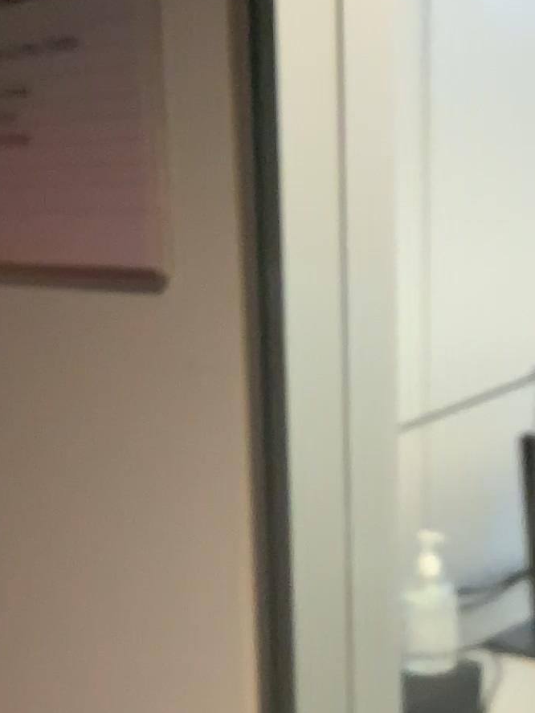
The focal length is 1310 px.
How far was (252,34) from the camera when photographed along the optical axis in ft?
2.14

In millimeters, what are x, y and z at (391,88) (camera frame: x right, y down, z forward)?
(67, -143, 720)

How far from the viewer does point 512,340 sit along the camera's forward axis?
244cm

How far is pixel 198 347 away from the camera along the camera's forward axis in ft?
2.26

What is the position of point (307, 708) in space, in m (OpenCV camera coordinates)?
(0.02, 0.19, 0.70)

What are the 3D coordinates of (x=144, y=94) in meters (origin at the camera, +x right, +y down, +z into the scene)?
(-0.06, -0.13, 0.70)

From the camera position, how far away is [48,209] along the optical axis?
77cm

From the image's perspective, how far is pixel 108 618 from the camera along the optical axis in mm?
787

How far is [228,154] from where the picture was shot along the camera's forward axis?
0.67 meters

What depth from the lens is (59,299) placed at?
2.59 ft

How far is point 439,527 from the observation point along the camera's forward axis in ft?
7.95

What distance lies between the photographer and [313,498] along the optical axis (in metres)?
0.69

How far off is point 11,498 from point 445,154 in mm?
1718
